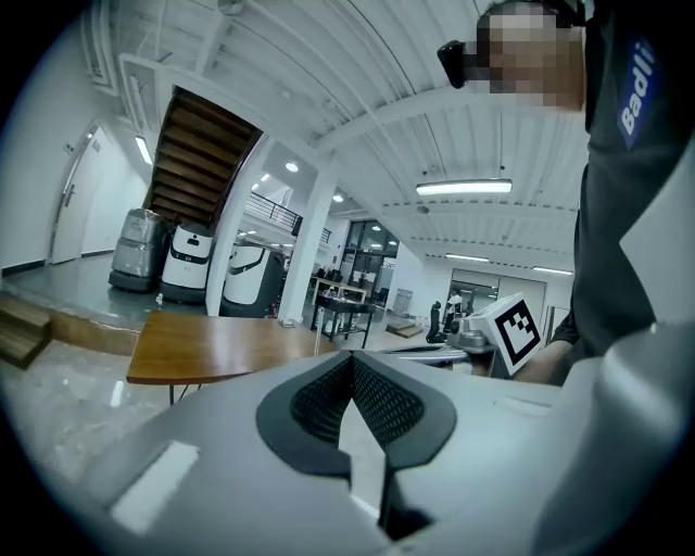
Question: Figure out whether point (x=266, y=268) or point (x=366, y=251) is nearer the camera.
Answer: point (x=266, y=268)

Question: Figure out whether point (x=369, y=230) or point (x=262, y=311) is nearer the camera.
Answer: point (x=262, y=311)

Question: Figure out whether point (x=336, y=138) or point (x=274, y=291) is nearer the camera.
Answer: point (x=336, y=138)

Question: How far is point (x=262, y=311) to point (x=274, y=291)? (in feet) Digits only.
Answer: 1

